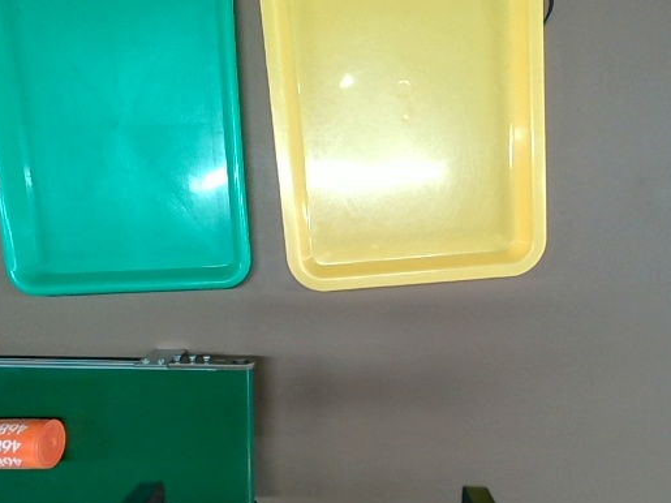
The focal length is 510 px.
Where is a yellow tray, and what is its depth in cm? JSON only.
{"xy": [409, 100], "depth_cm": 51.1}
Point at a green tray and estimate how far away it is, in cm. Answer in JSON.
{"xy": [108, 97], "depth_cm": 50.9}
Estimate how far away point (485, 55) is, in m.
0.50
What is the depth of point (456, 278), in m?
0.52
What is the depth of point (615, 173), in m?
0.53
